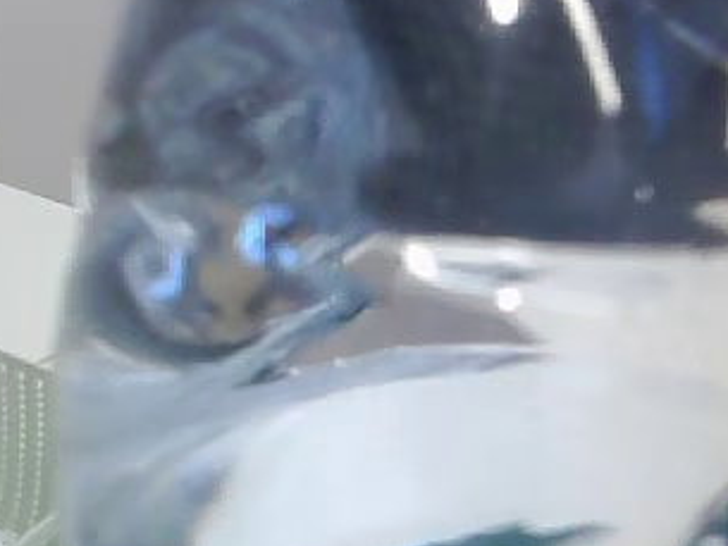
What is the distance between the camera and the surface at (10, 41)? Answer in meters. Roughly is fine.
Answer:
1.38
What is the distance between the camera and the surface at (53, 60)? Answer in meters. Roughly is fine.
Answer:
1.44
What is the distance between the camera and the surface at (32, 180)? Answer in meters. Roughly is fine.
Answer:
1.47
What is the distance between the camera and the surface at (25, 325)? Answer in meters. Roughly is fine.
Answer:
0.77
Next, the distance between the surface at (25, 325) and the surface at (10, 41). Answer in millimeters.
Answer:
705
